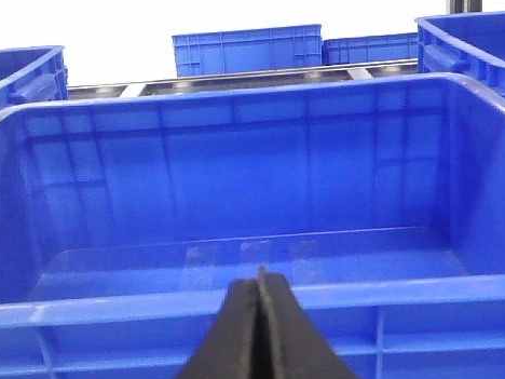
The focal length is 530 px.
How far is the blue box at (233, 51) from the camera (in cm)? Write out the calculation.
True size ~ 42.8 cm
Endpoints: (175, 56), (320, 45)
Apparent size = sqrt((320 - 175)**2 + (56 - 45)**2) = 145 px
Distance = focal length * true size / apparent size = 530 * 42.8 / 145 = 156.4 cm
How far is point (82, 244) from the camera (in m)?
0.56
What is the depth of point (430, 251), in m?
0.52
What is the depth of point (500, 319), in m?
0.22
